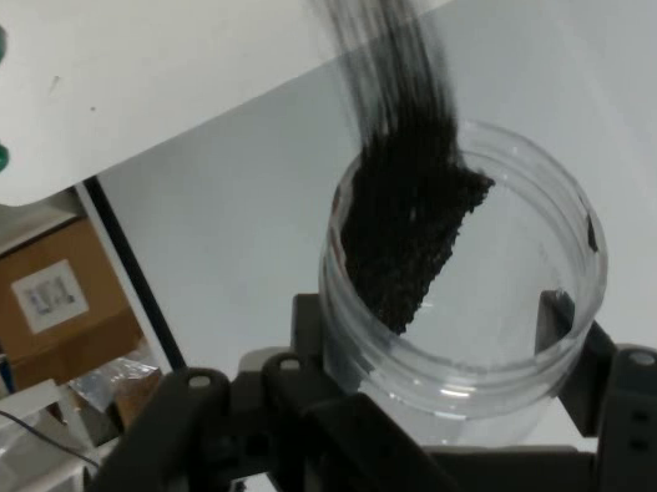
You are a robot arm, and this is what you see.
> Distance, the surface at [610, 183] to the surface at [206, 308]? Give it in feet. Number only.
2.0
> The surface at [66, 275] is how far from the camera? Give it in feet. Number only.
4.3
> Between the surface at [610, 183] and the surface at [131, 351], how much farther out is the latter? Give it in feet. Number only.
0.8
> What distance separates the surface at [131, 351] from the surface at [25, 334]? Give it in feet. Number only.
0.6
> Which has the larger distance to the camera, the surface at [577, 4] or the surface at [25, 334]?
surface at [25, 334]
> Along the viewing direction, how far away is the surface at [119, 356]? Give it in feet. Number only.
4.2
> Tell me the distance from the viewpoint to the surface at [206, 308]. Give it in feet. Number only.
3.8
